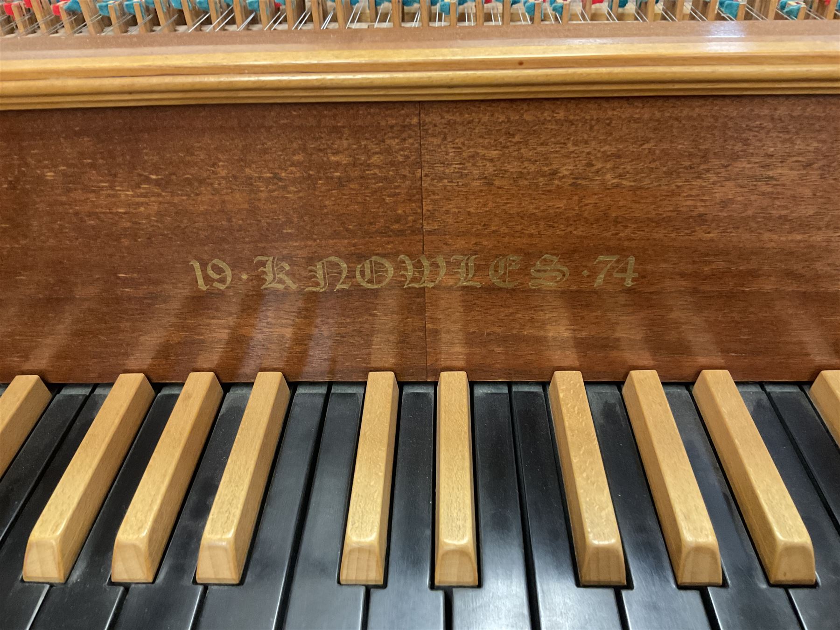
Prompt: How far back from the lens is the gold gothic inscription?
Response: Approx. 0.32 meters.

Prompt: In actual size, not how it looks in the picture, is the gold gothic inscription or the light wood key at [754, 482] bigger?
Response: The gold gothic inscription.

